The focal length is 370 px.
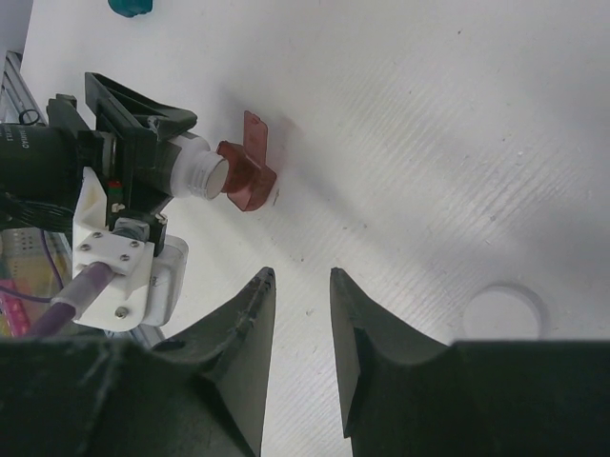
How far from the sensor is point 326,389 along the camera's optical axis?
0.959 feet

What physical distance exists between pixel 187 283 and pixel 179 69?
0.22 m

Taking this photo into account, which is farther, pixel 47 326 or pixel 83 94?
pixel 83 94

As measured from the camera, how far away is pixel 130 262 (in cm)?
13.7

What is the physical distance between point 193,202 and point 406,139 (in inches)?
8.98

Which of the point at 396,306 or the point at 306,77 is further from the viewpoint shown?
the point at 306,77

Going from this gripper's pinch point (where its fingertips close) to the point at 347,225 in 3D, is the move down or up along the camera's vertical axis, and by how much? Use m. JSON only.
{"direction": "up", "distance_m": 0.022}

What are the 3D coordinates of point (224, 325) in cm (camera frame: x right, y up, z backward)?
(-1.9, -2.2, -8.8)

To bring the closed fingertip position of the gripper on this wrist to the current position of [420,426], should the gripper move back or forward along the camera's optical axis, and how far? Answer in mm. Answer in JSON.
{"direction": "back", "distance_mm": 104}

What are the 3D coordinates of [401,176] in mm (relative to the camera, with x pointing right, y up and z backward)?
(63, 36, -244)

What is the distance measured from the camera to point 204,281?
37.6 cm

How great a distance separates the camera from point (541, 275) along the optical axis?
0.655 feet

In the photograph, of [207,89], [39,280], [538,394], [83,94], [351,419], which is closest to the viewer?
[538,394]

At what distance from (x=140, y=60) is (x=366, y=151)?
0.32 m

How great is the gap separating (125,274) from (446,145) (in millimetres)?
190

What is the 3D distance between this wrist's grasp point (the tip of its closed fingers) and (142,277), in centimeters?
6.7

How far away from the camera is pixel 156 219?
0.17m

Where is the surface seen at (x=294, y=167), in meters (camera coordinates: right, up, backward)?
(-0.009, 0.051, -0.298)

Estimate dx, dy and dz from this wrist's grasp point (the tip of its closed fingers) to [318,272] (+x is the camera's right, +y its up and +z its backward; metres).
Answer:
(0.011, -0.015, -0.141)

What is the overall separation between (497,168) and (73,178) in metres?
0.24

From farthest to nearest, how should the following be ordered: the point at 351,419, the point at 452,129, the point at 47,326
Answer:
1. the point at 452,129
2. the point at 47,326
3. the point at 351,419

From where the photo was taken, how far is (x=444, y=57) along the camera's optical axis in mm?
223

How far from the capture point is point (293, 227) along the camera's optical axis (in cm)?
30.3

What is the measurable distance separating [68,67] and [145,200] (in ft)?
1.37

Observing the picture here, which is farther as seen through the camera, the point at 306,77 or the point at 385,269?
the point at 306,77

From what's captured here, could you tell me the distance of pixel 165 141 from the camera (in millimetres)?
266

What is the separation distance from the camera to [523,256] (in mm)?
204
